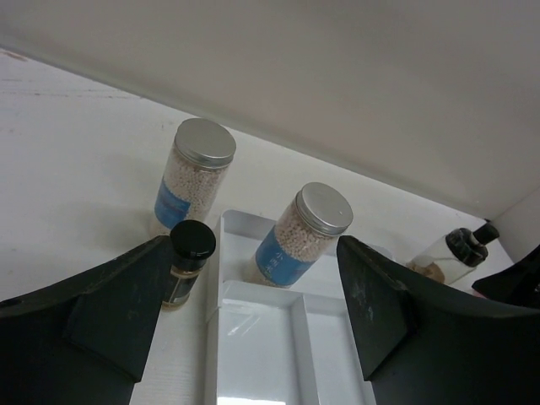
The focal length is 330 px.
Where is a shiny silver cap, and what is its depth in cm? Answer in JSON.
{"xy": [203, 141], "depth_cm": 30.3}
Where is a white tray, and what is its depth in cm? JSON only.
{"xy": [282, 349], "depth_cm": 35.8}
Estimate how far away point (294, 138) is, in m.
0.670
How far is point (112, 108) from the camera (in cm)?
51.1
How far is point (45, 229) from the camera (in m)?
0.339
